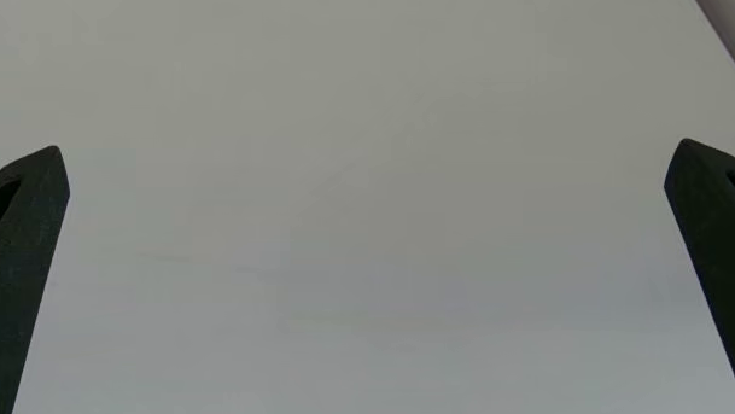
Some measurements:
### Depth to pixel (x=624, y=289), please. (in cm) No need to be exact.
40cm

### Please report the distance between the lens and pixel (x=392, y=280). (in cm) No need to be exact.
40cm

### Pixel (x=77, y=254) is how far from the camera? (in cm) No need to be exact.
39cm

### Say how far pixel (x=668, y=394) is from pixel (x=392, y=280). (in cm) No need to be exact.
13cm

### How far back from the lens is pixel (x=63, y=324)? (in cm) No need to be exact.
36cm

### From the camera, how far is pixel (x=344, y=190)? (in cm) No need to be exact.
44cm

